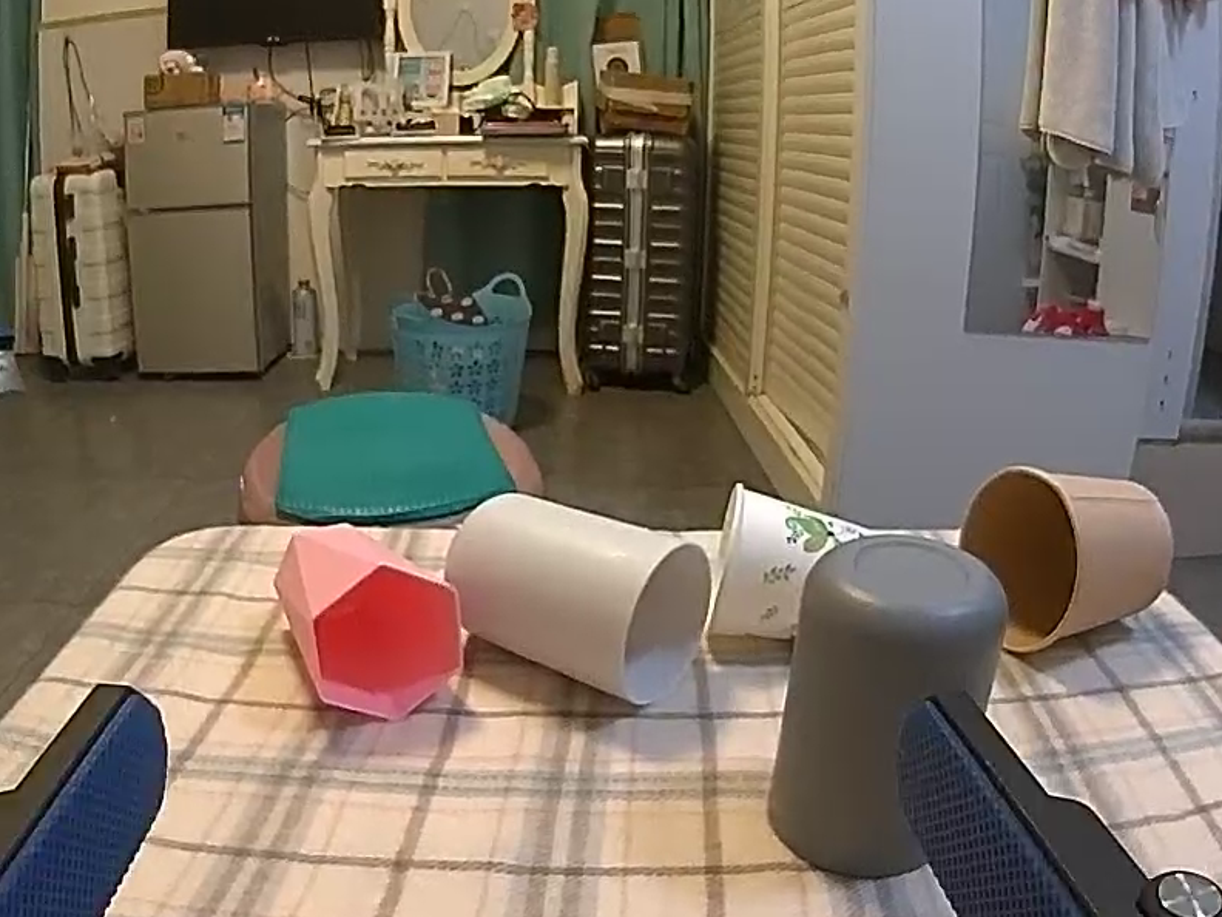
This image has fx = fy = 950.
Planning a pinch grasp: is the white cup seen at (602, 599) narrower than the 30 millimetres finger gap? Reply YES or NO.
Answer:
NO.
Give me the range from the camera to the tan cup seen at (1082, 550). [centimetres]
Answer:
37.5 centimetres.
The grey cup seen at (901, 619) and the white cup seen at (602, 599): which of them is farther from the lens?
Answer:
The white cup.
